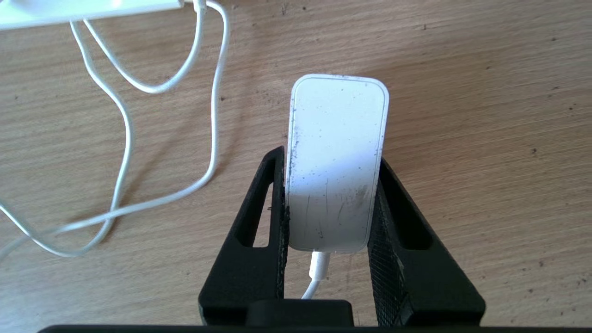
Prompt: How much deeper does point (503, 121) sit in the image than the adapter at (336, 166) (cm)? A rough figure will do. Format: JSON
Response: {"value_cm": 5}

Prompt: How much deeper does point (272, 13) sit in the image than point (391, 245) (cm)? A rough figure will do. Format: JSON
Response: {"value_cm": 7}

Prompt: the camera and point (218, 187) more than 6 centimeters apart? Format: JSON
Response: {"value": true}

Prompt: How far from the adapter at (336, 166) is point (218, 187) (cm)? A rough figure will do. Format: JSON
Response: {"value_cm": 7}

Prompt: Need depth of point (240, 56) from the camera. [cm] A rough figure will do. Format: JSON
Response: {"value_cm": 15}

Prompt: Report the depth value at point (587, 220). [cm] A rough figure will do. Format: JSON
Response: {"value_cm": 15}

